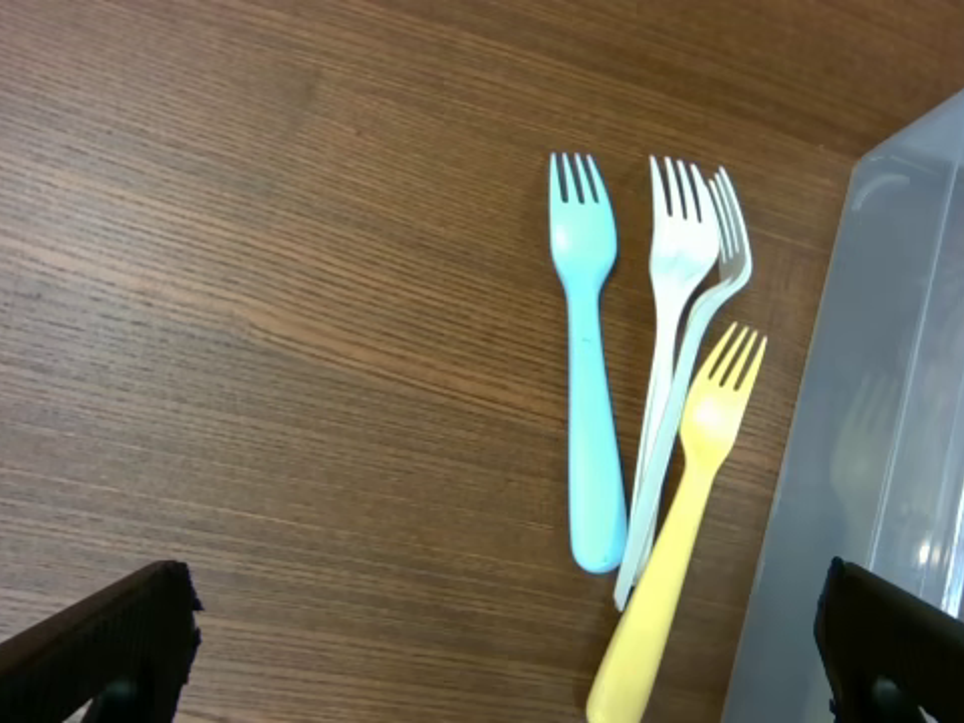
How far in the gripper's pointing direction does the white fork at (724, 203) lie beyond the fingertips?
1. 18.4 centimetres
2. 12.1 centimetres
1.
Which way and how far, on each of its three axes, should the hand travel to reach the blue fork at (581, 219)?
1. 2.7 centimetres to the left, 1.3 centimetres up, 17.0 centimetres forward
2. 2.7 centimetres to the right, 1.3 centimetres up, 17.0 centimetres forward
2.
Need to align with the white fork at (724, 203): what's my horizontal and vertical correction?
1. 8.3 centimetres to the left, 1.7 centimetres up
2. 8.3 centimetres to the right, 1.7 centimetres up
2.
does the tool need to go right to center on the yellow fork at (724, 378)
1. No
2. Yes
2.
What's the remaining forward stroke to the yellow fork at (724, 378)?
1. 10.8 centimetres
2. 15.8 centimetres
2.
